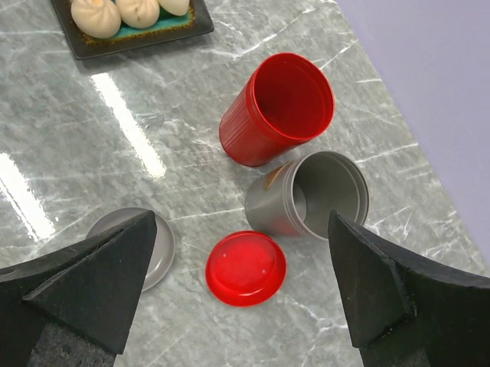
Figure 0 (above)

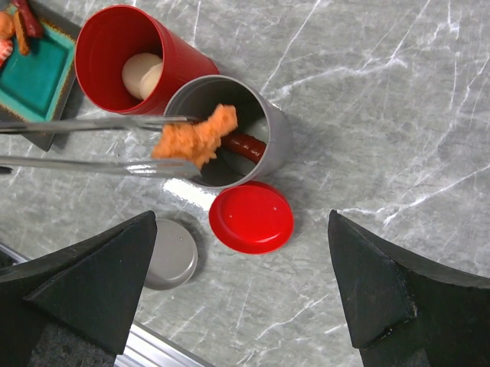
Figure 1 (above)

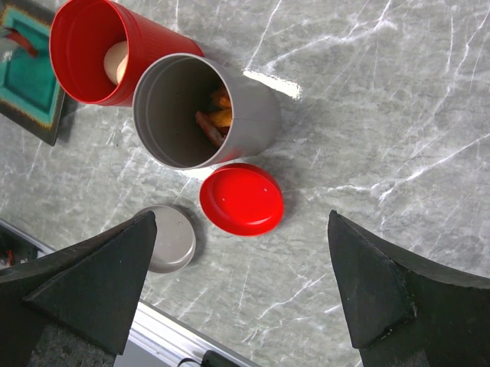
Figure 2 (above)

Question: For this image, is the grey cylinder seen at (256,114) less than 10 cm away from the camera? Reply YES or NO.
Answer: NO

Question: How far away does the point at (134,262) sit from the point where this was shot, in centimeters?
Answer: 12.4 cm

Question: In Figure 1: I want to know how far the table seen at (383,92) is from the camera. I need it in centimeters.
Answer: 37.3 cm

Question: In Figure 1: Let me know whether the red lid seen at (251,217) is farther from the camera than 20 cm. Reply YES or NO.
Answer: YES

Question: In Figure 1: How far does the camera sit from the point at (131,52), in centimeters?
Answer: 37.0 cm

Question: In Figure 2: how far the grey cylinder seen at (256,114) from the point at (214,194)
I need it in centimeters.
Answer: 15.4 cm

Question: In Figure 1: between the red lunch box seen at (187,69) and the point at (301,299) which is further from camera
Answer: the point at (301,299)

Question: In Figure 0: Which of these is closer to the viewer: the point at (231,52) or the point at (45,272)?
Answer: the point at (45,272)

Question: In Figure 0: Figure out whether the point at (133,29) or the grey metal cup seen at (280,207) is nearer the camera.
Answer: the grey metal cup seen at (280,207)

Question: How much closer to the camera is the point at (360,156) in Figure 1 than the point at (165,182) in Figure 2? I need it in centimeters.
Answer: 8.8 cm

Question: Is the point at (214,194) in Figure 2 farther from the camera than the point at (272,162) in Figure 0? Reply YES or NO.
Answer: NO

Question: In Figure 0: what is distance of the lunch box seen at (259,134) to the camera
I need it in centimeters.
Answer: 35.3 cm

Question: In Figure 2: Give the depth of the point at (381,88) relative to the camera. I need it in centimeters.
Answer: 34.8 cm

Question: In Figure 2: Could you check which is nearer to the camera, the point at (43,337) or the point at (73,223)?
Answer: the point at (43,337)

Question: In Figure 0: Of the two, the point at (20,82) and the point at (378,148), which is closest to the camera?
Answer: the point at (20,82)

